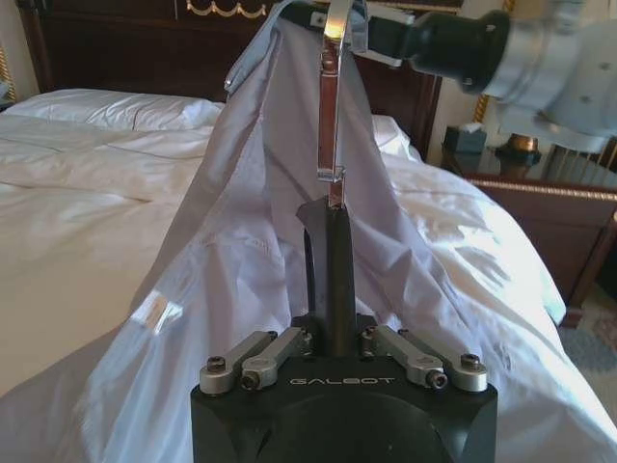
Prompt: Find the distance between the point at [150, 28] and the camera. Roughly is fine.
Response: Roughly 169 cm.

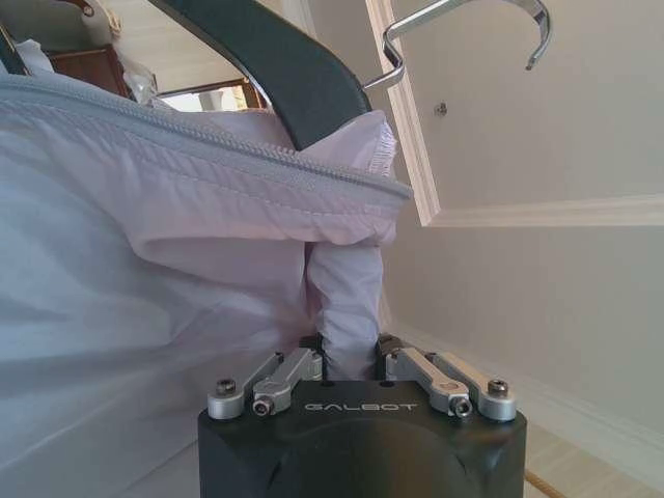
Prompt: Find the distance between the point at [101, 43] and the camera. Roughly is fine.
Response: Roughly 263 cm.

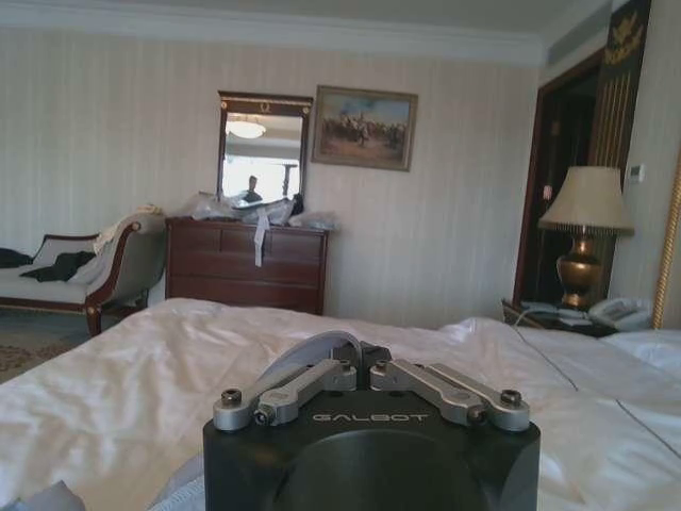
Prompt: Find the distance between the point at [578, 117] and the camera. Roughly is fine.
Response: Roughly 316 cm.

